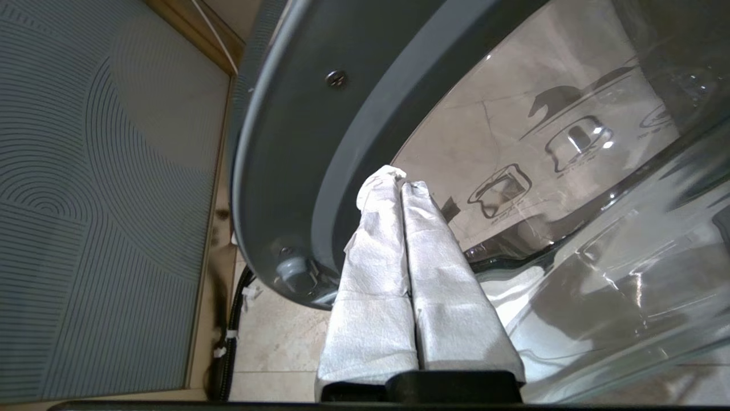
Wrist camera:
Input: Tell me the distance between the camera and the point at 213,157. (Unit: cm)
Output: Approx. 132 cm
